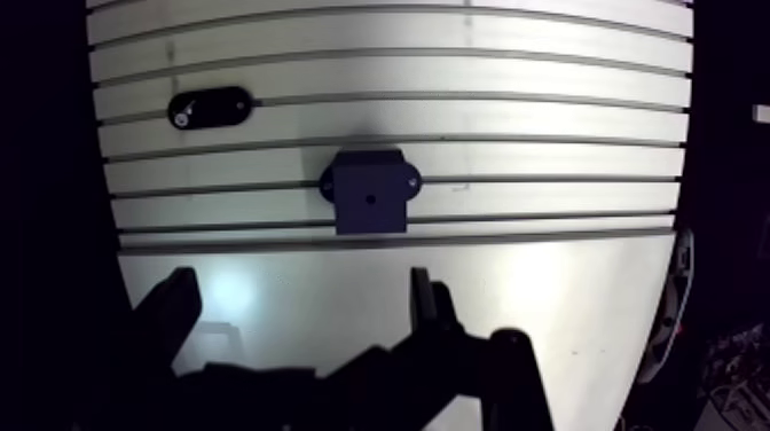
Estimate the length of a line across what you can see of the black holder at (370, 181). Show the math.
Real size ≈ 11.2 cm
Edge pixels: (322, 194), (420, 190)
Size in pixels = √((420 − 322)² + (194 − 190)²) = 98 px
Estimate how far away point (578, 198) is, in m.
0.528
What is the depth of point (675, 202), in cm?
53.3
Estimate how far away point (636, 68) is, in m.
0.470
